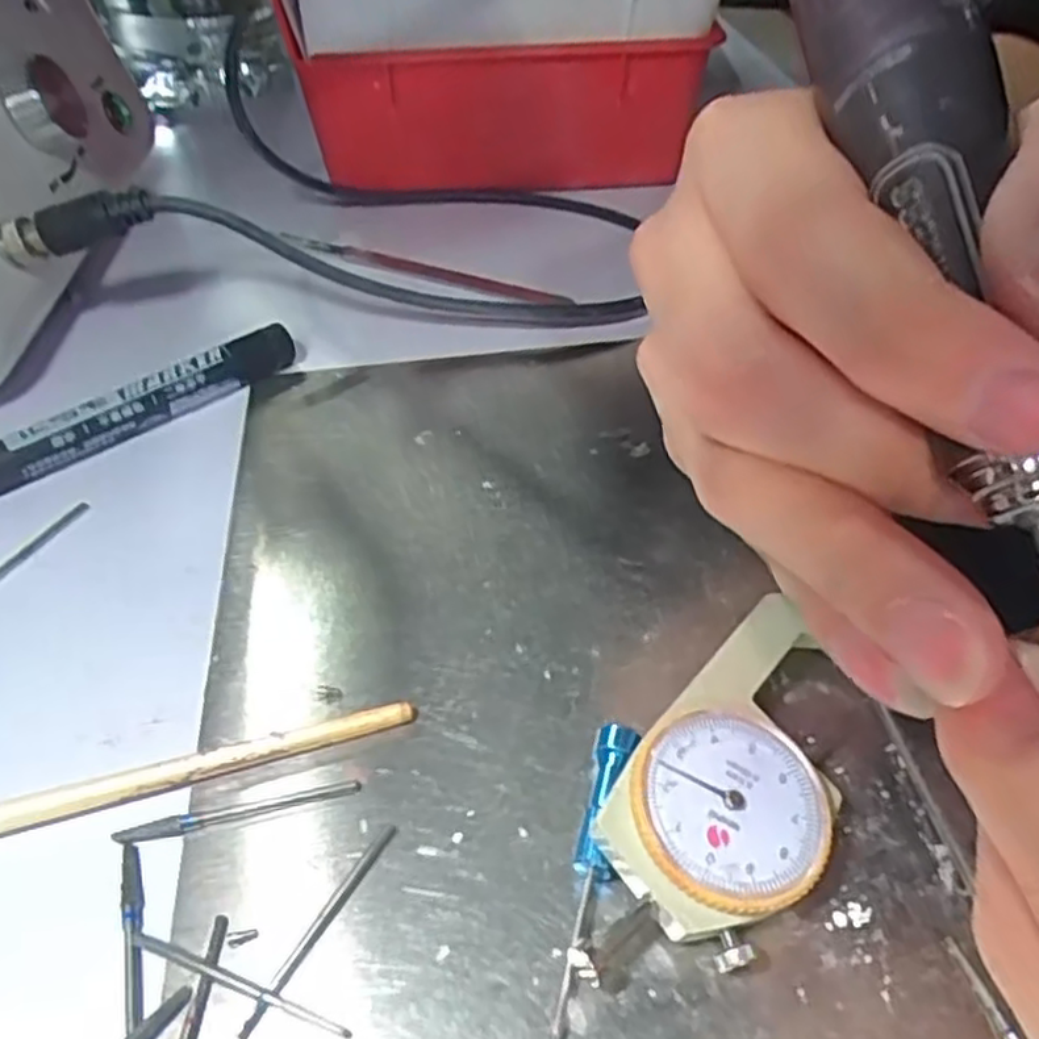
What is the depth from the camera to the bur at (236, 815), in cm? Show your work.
Edges: (111, 839), (362, 787)
Real size across the line of sight ≈ 5.3 cm
Size in the image = √((362 − 111)² + (839 − 787)²) = 256 px
Focal length ≈ 870 px
Depth = focal length × real size ÷ size in the image = 870 × 5.3 ÷ 256 = 18.0 cm
